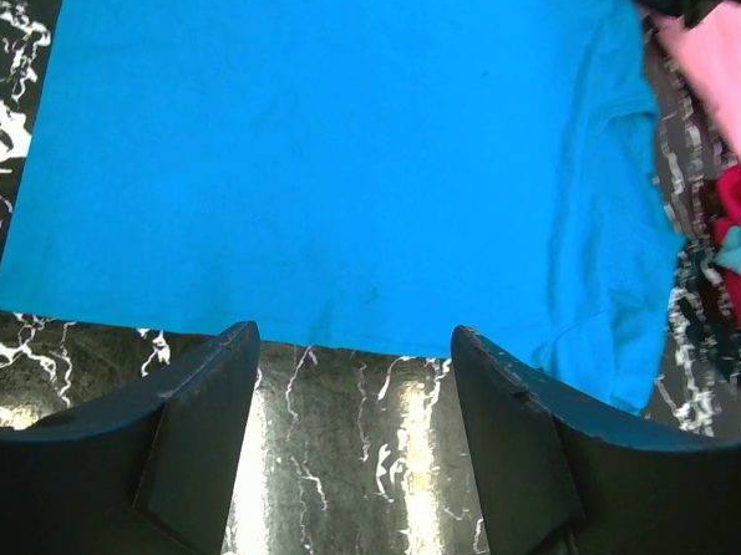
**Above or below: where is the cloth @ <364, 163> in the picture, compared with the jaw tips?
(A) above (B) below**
(A) above

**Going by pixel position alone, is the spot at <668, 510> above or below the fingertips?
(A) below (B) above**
(A) below

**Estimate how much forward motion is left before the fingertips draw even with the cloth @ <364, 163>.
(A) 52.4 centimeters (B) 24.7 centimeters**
(B) 24.7 centimeters

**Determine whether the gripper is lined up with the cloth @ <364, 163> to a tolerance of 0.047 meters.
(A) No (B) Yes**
(A) No

